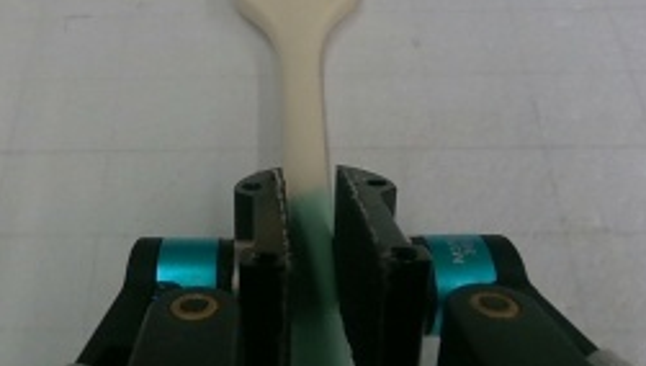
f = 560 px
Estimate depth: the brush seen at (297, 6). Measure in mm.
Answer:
126 mm
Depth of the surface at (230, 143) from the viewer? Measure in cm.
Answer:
12 cm
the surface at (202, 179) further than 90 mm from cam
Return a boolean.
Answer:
true
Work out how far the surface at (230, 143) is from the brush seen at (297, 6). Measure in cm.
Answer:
3 cm
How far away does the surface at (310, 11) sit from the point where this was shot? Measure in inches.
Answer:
5 in
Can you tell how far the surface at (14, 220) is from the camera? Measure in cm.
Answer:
11 cm
